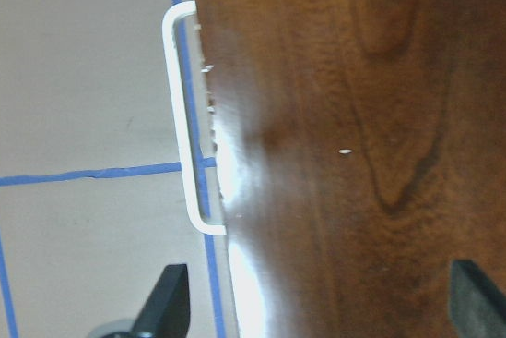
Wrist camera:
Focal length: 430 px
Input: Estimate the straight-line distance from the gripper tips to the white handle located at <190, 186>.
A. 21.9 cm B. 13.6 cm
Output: A
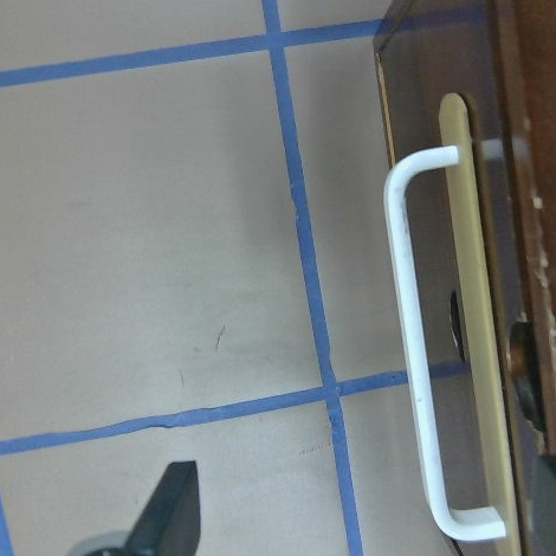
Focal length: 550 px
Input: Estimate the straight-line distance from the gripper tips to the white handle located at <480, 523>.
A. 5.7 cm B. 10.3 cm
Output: B
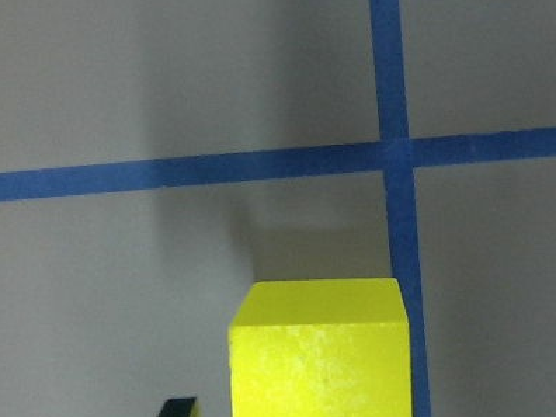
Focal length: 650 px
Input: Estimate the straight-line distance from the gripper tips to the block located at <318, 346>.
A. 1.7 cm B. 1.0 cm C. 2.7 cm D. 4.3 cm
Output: C
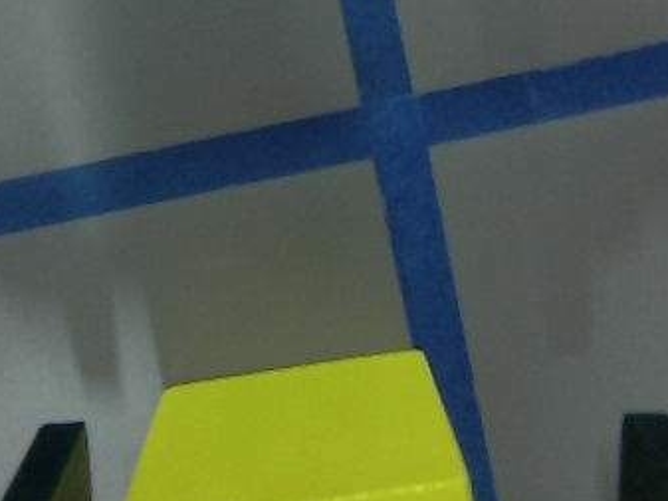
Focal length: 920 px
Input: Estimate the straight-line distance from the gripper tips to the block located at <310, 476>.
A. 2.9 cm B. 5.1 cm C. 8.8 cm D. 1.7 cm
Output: A
